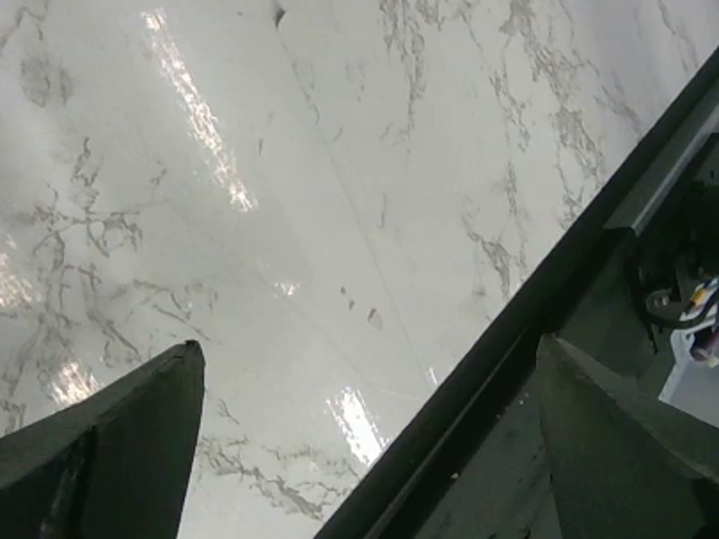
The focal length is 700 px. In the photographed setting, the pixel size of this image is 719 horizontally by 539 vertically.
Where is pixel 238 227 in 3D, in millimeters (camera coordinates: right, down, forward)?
(-38, -13, 218)

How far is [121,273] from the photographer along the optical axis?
190 mm

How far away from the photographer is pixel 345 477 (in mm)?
253

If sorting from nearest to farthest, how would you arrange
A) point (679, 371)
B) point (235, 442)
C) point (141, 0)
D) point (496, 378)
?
point (141, 0)
point (235, 442)
point (496, 378)
point (679, 371)

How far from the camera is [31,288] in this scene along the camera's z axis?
0.569 feet

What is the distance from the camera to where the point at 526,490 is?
1.099 feet

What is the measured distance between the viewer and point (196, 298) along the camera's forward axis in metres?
0.21

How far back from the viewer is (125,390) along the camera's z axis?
0.11 metres

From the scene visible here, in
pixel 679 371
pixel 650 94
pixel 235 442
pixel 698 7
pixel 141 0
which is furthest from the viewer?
pixel 698 7

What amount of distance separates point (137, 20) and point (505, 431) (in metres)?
0.24

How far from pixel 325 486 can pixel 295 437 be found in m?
0.03

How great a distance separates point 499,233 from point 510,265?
0.058 ft

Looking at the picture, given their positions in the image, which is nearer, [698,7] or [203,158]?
[203,158]

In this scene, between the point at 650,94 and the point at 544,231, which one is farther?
the point at 650,94

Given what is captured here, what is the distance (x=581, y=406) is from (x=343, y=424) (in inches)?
5.79

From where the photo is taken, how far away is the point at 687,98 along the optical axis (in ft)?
1.72

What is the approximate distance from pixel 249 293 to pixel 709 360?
418 mm

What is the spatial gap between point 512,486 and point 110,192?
23.2 centimetres

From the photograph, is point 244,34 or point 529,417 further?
point 529,417

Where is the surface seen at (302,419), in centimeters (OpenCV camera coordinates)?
(-1.9, 5.1, 23.8)

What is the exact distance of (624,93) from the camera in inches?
16.51

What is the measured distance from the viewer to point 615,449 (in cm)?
9.8

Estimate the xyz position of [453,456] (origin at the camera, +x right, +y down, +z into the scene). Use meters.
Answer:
(0.042, 0.083, 0.306)
